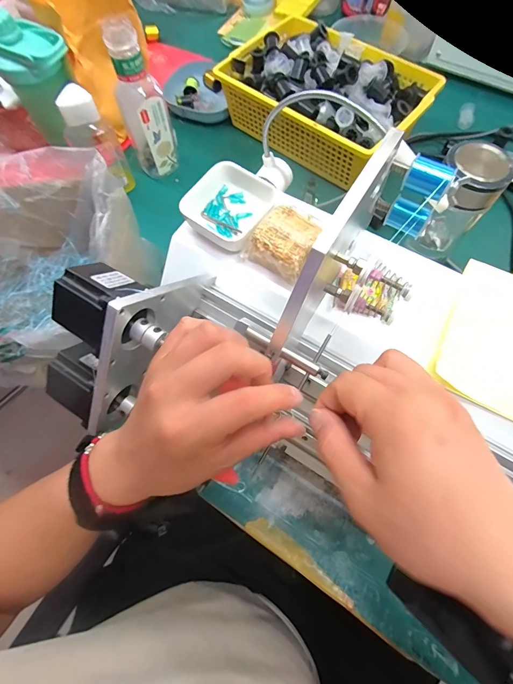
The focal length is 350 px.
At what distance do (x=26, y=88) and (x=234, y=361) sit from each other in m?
0.568

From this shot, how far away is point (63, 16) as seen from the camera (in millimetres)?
474

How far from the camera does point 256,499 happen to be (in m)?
0.391

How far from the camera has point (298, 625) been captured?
0.544 m

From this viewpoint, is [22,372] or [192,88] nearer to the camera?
[22,372]

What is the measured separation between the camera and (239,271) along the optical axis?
366mm

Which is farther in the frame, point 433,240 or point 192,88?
point 192,88

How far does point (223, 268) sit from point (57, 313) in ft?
0.527

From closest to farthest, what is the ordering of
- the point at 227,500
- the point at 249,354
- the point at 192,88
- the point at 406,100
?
the point at 249,354 < the point at 227,500 < the point at 406,100 < the point at 192,88

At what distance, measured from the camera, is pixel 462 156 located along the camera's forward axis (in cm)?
35.6

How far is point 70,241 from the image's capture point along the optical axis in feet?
1.457

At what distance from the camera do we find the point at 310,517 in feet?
1.269

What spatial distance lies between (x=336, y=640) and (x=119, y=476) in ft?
1.659

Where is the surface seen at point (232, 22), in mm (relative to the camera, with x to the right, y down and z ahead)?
(-58, -758, 823)

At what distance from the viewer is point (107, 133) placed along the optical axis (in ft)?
1.642

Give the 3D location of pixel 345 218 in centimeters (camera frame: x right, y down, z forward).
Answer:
(5.6, -7.7, 21.7)

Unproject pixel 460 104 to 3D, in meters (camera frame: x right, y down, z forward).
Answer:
(0.375, -0.437, 0.637)

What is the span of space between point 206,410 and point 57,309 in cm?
15.9

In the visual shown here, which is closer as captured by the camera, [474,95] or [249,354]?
[249,354]

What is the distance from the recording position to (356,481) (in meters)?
0.183

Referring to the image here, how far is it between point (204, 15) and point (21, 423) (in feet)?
4.418

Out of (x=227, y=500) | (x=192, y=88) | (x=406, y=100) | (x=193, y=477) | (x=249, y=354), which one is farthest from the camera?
(x=192, y=88)

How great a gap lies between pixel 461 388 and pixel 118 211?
1.229 feet
